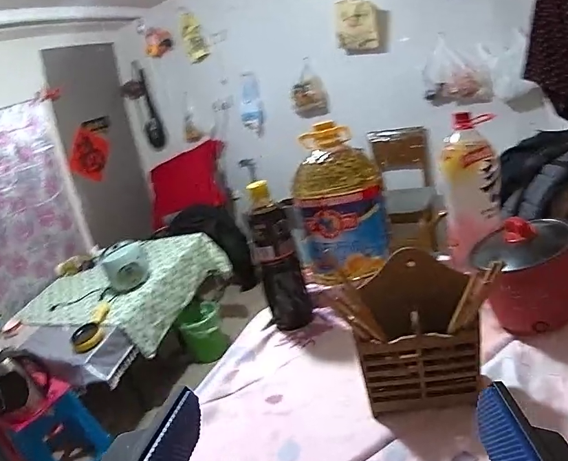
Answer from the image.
By my estimate, pixel <45, 295> is 218 cm from the camera.
Pixel <399, 319> has a depth from the camera of 48 cm.
The segment joining pixel <399, 227> and pixel <399, 319> has a length of 212 cm.
The actual distance between pixel <304, 89> and pixel <45, 295> is close to 206 cm.
